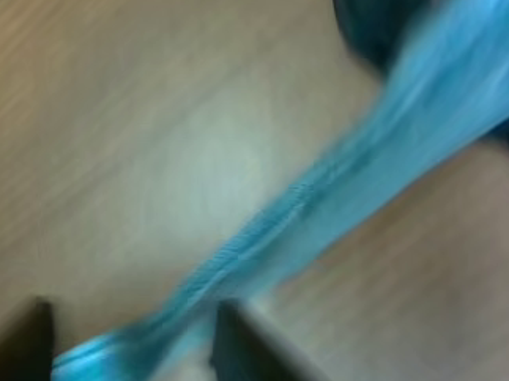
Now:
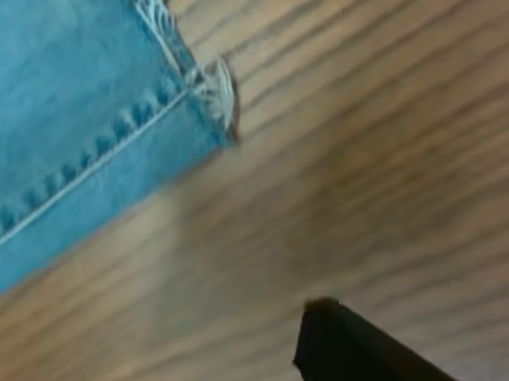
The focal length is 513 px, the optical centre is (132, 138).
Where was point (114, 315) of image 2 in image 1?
out of view
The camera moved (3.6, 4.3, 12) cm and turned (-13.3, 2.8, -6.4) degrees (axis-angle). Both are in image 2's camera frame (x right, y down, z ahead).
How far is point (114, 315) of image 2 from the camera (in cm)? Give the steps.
Match in image 1: out of view, so can't triangulate
Estimated depth ≈ 21.2 cm
